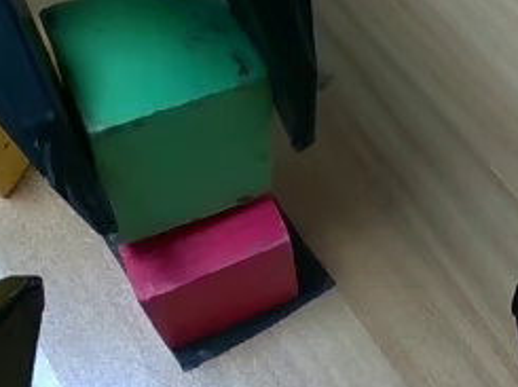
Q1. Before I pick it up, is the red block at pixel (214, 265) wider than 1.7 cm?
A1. Yes.

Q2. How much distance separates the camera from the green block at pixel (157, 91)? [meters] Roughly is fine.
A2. 0.18 m.

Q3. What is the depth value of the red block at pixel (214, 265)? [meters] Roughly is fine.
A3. 0.20 m.

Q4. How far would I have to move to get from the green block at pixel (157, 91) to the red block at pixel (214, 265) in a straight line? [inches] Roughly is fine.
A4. 2 in.

